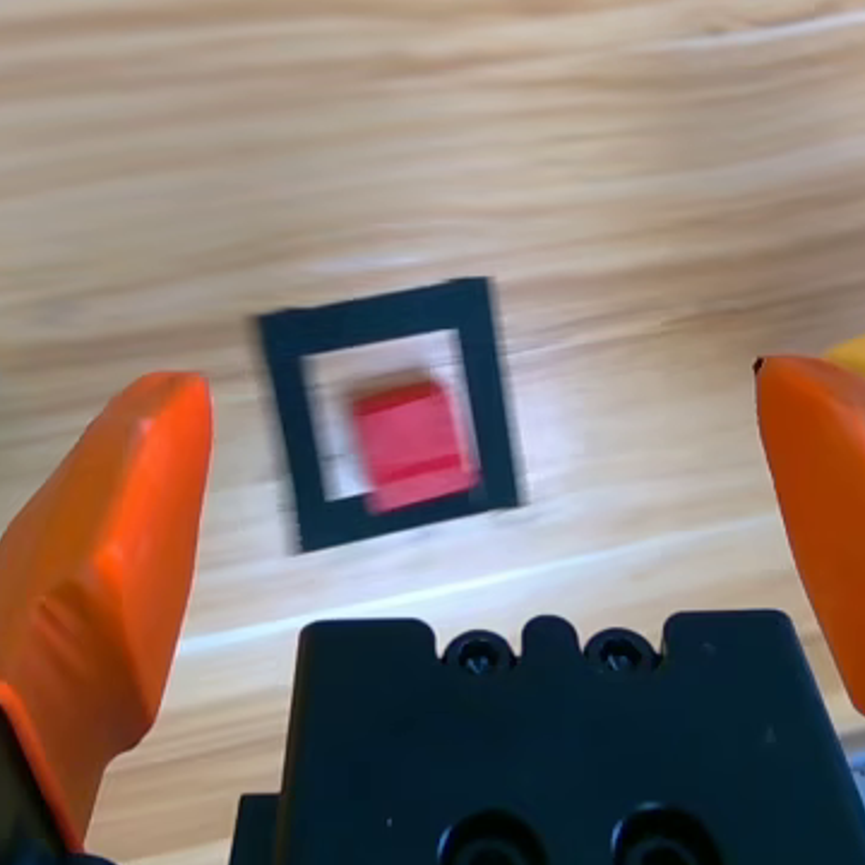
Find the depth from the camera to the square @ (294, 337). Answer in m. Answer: 0.393 m.
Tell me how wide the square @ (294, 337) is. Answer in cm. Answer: 9.7 cm.
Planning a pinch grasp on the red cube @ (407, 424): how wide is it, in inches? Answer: 1.6 in.
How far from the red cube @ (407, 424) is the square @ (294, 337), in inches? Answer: 2.4 in.
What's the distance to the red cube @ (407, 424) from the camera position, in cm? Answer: 38.2 cm.
